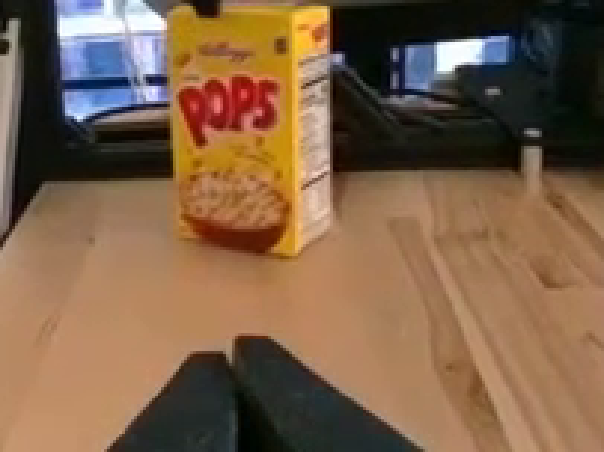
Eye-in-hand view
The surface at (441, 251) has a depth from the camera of 50.6 cm.
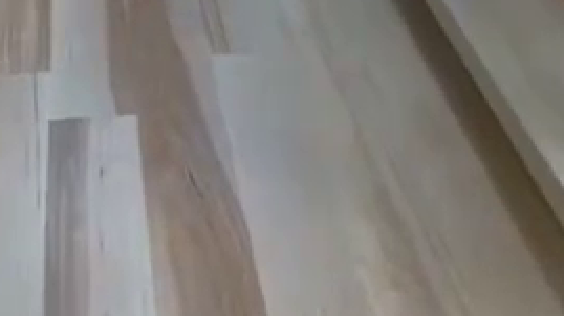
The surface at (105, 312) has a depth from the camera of 26.2 cm.
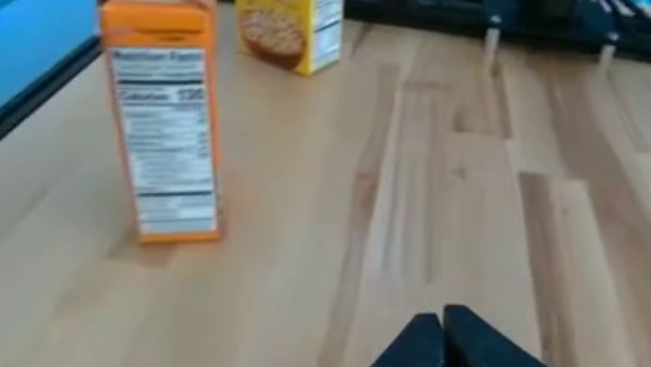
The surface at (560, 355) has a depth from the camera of 25.6 cm.
